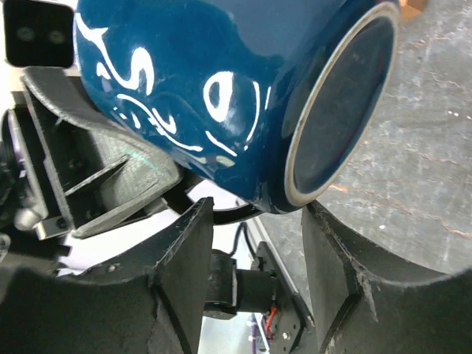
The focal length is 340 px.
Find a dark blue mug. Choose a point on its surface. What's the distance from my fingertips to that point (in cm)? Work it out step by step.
Where the fingertips would meet: pixel (257, 204), depth: about 15.0 cm
Dark blue mug: pixel (234, 63), depth: about 8.4 cm
Forward = object depth - fingertip depth = 8.4 - 15.0 = -6.6 cm
Right of the fingertips: about -0.5 cm
Down from the fingertips: about -4.2 cm
Distance = sqrt(forward^2 + right^2 + down^2) = sqrt((-6.6)^2 + (-0.5)^2 + (-4.2)^2) = 7.8 cm
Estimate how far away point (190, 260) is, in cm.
9.6
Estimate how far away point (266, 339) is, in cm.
52.1
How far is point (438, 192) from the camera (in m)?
0.302
